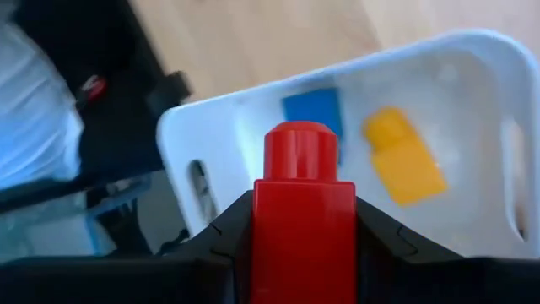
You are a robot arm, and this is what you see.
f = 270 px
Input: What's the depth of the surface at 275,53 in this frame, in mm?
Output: roughly 216 mm
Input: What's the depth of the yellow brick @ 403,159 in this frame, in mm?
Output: roughly 173 mm
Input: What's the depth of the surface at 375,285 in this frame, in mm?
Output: roughly 71 mm
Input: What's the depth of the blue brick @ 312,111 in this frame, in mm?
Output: roughly 204 mm
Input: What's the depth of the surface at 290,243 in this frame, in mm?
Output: roughly 80 mm
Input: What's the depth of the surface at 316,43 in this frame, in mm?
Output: roughly 199 mm
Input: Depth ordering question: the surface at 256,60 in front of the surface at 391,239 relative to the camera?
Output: no
